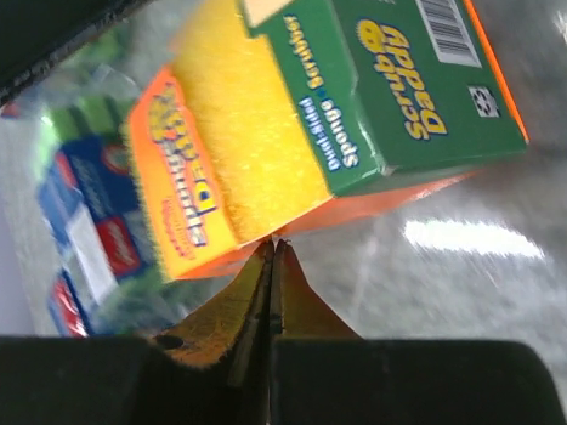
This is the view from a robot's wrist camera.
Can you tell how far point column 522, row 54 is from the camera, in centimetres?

Close to 13.8 centimetres.

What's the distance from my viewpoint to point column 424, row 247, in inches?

Roughly 7.1 inches from the viewpoint.

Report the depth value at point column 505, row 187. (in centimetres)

I'd say 15.2 centimetres.

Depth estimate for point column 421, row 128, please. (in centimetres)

It's about 10.7 centimetres away.

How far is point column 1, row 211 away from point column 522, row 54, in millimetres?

The distance is about 778 millimetres.

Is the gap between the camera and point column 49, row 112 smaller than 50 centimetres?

Yes

